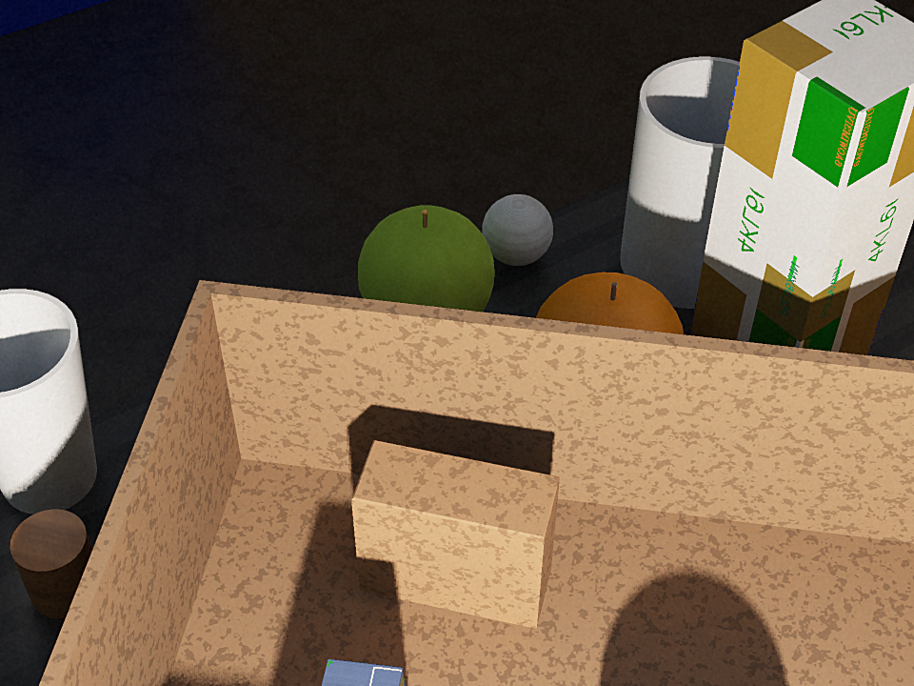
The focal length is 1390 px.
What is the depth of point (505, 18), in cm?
227.1
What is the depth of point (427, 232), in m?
0.707
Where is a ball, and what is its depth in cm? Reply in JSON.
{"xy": [518, 230], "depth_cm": 75.7}
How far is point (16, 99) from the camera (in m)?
2.125
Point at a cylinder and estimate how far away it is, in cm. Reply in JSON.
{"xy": [51, 558], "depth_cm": 60.7}
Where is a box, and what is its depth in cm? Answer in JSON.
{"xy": [455, 533], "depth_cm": 58.4}
